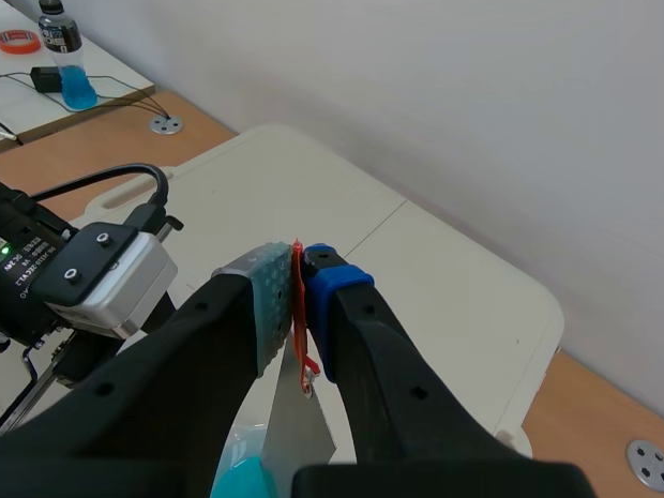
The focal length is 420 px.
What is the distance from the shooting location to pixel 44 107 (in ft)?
3.082

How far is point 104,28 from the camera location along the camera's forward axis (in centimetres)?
109.7

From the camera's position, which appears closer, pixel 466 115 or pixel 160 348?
pixel 160 348

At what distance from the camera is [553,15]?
0.503m

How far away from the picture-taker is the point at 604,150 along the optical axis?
55.3cm

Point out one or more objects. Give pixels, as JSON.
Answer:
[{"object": "orange handle", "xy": [302, 316]}]

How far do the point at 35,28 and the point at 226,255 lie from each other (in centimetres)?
110.3

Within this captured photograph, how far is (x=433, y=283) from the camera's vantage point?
541mm

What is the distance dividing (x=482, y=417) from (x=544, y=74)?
44.1 cm

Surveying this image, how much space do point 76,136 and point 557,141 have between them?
0.944m

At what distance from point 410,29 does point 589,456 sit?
0.736 meters

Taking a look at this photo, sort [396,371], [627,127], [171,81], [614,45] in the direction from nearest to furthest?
[396,371]
[614,45]
[627,127]
[171,81]

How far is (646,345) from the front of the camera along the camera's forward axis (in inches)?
26.74

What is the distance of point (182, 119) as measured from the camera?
101.4 cm

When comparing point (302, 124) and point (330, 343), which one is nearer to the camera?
point (330, 343)

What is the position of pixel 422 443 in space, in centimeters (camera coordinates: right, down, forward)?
(1.2, 2.6, 5.6)

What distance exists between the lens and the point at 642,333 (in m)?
0.670

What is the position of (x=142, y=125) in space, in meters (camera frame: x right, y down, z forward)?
(-0.439, -0.287, 0.975)
